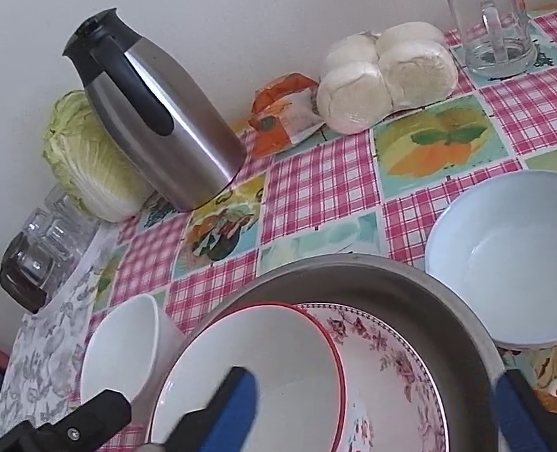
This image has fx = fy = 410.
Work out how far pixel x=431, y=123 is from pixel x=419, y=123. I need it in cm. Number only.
1.4
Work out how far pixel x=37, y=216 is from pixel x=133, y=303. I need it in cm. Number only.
53.4
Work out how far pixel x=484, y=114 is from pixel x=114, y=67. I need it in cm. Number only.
36.0
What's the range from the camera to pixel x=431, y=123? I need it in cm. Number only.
36.4
